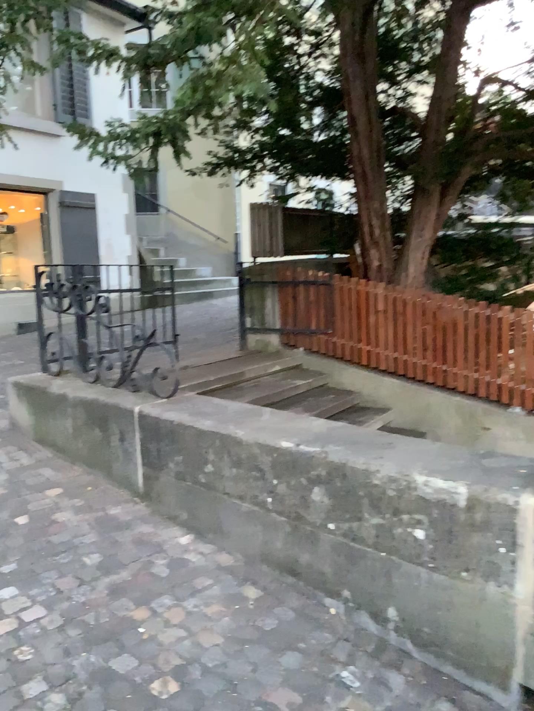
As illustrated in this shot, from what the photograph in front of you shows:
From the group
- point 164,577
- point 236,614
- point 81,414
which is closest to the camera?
point 236,614

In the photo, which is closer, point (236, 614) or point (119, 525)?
point (236, 614)

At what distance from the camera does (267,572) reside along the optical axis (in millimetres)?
2672

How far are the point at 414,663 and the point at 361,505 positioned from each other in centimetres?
58

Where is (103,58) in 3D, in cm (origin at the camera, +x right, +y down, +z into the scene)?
(-77, -137, 280)

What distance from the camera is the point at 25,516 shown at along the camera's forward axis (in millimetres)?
3080

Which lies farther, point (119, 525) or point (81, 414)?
point (81, 414)

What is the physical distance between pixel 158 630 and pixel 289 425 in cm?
102

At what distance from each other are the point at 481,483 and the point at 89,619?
1574 millimetres

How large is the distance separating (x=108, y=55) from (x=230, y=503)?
2198 millimetres

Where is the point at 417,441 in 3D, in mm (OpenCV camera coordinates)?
(624, 388, 2441)

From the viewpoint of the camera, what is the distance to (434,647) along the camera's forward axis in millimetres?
2139

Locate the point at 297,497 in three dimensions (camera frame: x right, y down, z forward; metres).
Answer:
(0.14, 0.64, 2.53)

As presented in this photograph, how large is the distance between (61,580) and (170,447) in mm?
834

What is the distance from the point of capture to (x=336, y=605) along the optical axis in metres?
2.42

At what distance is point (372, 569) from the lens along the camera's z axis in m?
2.29

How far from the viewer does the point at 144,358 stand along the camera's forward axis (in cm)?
355

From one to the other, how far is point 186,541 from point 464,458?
144 centimetres

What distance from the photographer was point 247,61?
1.83 metres

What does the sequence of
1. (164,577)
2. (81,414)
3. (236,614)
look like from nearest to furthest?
1. (236,614)
2. (164,577)
3. (81,414)

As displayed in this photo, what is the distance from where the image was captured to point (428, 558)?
2.12m

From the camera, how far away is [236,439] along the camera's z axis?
2734 millimetres
